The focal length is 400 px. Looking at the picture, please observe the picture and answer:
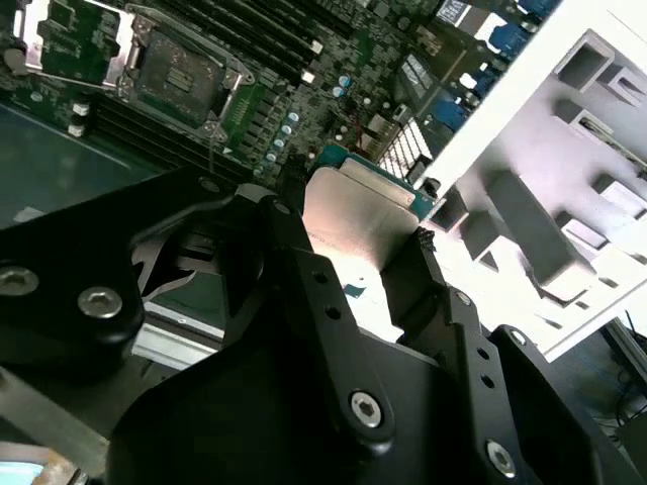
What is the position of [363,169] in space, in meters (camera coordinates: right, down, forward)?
(0.014, -0.023, 0.132)

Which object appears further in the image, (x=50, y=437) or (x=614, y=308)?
(x=614, y=308)

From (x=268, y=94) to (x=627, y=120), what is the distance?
0.997ft

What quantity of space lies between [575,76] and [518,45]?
0.145 m

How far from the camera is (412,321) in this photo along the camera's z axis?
12.7 cm

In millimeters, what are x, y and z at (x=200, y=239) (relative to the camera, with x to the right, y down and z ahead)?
(-31, 0, 103)

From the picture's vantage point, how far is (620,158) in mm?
358

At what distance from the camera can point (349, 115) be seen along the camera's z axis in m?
0.327

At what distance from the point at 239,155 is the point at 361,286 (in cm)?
23.4

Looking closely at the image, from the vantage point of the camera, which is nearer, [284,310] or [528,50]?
[284,310]

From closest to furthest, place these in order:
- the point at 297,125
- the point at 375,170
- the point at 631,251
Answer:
the point at 375,170 → the point at 297,125 → the point at 631,251

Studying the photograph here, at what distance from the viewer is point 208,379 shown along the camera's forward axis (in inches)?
2.52

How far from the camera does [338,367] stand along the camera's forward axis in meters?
0.067

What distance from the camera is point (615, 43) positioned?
0.305 m

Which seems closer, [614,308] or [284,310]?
[284,310]

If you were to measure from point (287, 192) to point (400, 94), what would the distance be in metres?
0.216

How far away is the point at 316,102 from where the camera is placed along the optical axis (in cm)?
32.3

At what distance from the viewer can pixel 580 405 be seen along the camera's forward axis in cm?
9.2

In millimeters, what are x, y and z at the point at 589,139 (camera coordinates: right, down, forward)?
(236, -89, 350)

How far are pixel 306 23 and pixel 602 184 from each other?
0.300 metres

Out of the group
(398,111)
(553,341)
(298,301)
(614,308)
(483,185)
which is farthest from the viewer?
(553,341)

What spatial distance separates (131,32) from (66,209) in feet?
0.893

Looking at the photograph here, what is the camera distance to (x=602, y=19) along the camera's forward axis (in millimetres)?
295
